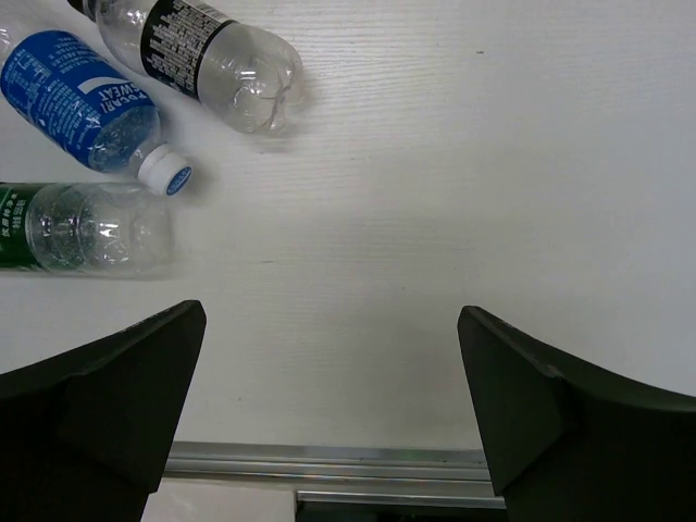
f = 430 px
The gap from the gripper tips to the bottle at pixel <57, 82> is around 23.5 centimeters.
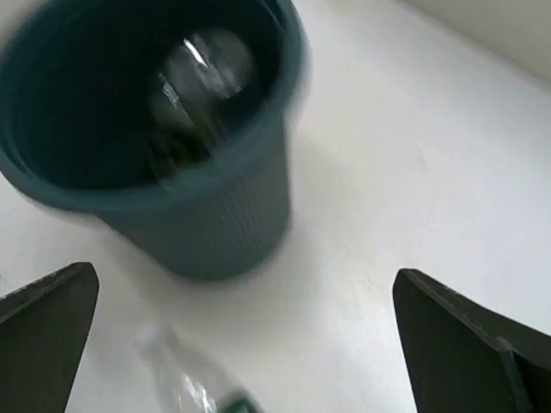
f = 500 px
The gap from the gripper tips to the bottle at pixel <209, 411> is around 36.3 centimeters.
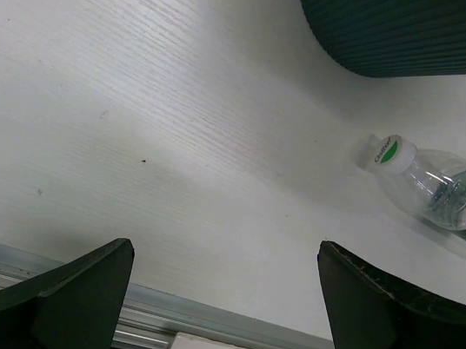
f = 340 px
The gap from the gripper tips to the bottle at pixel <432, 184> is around 23.7 centimeters.
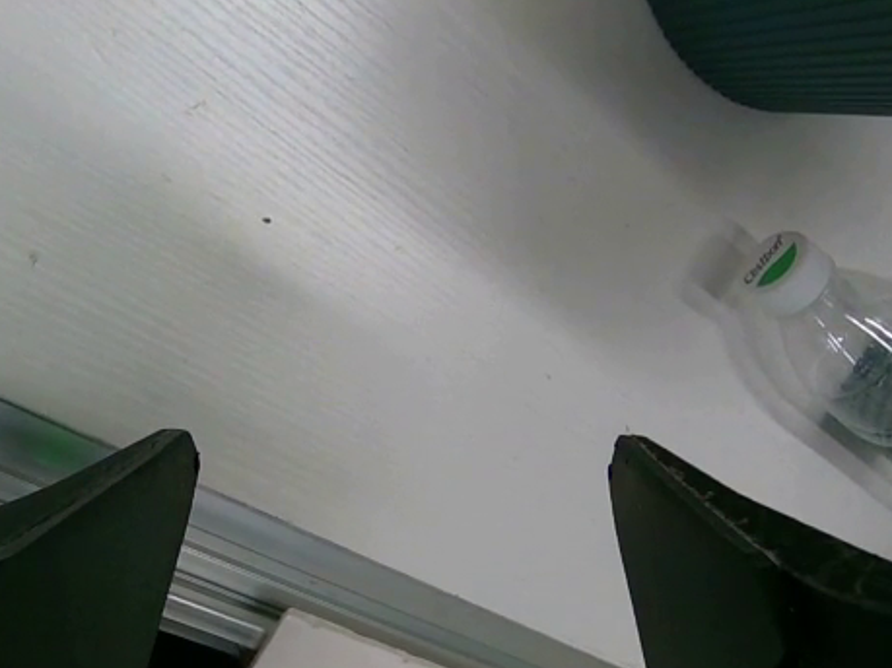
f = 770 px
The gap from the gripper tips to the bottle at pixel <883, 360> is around 26.3 centimeters.
